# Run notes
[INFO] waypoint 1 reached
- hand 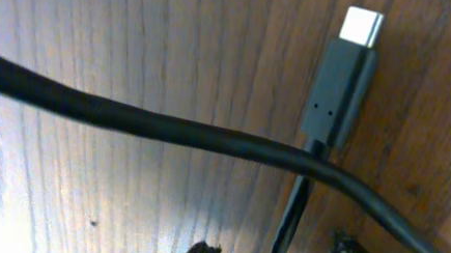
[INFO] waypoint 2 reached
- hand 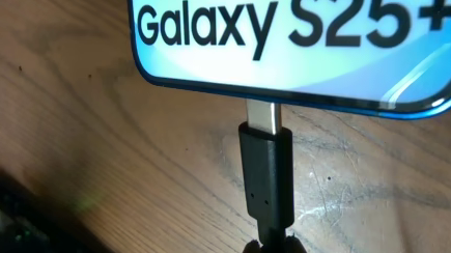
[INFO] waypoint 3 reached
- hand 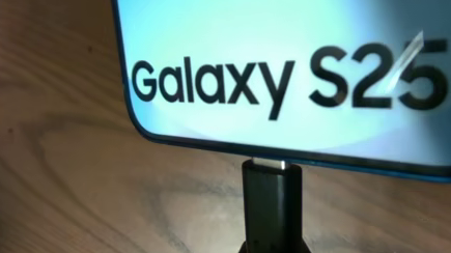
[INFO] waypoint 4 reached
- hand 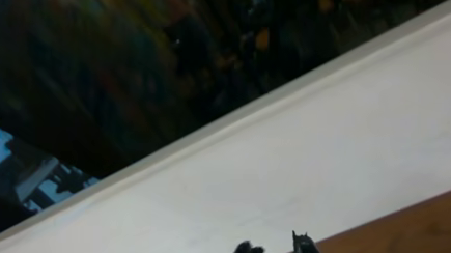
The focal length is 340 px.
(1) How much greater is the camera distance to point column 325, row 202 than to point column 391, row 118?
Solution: That's about 105 mm.
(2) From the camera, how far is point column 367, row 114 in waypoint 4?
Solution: It's about 621 mm away.
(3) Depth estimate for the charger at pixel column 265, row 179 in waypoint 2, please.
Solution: The charger at pixel column 265, row 179 in waypoint 2 sits about 82 mm away.
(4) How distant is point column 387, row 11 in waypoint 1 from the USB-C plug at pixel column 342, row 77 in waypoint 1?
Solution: The distance is about 17 mm.
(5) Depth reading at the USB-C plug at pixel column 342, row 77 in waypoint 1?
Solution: It's roughly 75 mm from the lens.
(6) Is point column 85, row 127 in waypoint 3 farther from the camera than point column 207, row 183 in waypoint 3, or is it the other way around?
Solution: The farther one is point column 85, row 127 in waypoint 3.
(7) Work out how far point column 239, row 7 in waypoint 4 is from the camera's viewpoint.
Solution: Roughly 732 mm.
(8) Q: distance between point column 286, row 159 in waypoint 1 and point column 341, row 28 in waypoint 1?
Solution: roughly 33 mm
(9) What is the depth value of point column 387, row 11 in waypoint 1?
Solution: Roughly 71 mm.
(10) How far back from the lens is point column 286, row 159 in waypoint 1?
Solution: Maybe 76 mm.
